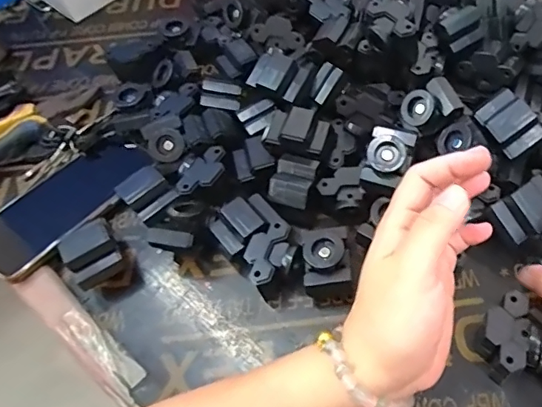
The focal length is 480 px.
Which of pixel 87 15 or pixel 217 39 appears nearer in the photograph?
pixel 217 39

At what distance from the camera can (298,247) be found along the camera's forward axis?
40.5 cm

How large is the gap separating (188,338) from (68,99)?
0.308 meters

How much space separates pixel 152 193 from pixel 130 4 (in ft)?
1.155

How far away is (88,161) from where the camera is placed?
53.1 centimetres

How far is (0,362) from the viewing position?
1.278 metres

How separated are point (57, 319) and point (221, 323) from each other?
0.132 metres

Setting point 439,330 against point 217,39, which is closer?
point 439,330

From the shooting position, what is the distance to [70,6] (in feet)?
2.146

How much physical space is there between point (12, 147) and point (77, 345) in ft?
0.751

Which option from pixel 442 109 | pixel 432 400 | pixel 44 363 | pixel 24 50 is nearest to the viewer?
pixel 432 400

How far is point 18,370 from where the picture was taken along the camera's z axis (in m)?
1.288

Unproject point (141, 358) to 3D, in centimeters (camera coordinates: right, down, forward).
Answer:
(-9.7, 12.1, 41.7)

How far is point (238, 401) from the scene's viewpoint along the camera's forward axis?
0.300 m

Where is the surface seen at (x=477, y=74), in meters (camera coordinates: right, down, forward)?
(0.201, -0.126, 0.437)

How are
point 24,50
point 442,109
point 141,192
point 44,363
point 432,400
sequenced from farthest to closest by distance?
point 44,363
point 24,50
point 141,192
point 442,109
point 432,400

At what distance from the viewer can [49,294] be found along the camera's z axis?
18.06 inches

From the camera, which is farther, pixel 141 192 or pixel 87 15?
pixel 87 15

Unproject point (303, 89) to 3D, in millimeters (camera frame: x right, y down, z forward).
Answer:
(33, -111, 464)

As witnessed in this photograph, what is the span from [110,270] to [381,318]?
26.3cm

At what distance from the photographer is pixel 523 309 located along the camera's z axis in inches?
12.96

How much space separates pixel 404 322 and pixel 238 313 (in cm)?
19.7

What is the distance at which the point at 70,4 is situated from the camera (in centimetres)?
65.1
